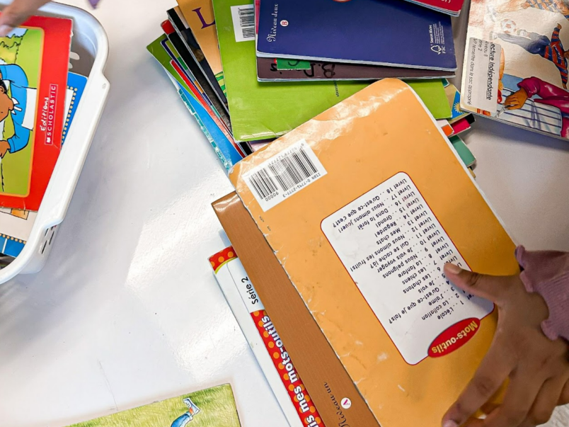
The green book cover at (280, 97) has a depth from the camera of 83 centimetres.
